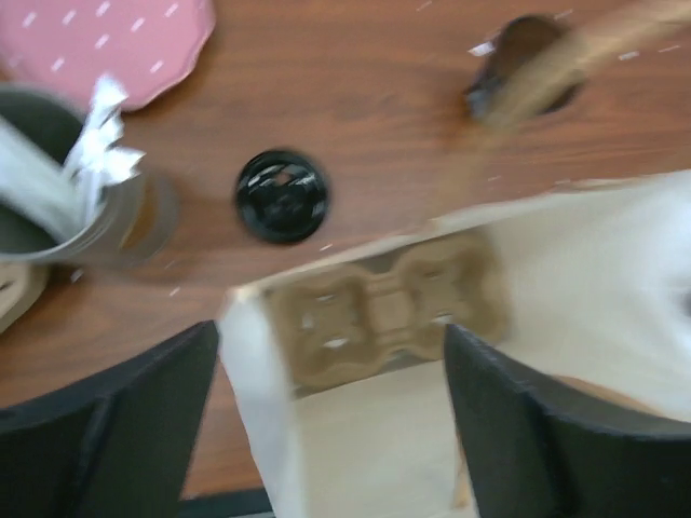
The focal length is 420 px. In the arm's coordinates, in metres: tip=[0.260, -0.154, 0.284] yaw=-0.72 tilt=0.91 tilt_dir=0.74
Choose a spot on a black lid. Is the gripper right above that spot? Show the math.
Black lid: at (282, 191)
Going straight down, the gripper lands at: (302, 303)
Error right in the picture: about -0.021 m
Error up in the picture: about 0.108 m
Picture right, in the arm's axes = (cos(yaw), sin(yaw)) = (cos(-0.72), sin(-0.72)) = (0.752, -0.659)
Picture up, in the arm's axes = (-sin(yaw), cos(yaw)) = (0.659, 0.752)
Move = error right * picture right + error up * picture up = -0.021 * (0.752, -0.659) + 0.108 * (0.659, 0.752) = (0.055, 0.095) m
Target = tip + move = (0.260, -0.154) + (0.055, 0.095) = (0.315, -0.059) m
Distance to move = sqrt(0.055^2 + 0.095^2) = 0.110 m
Lined up (within 0.02 m)? 0.110 >= 0.02, so no
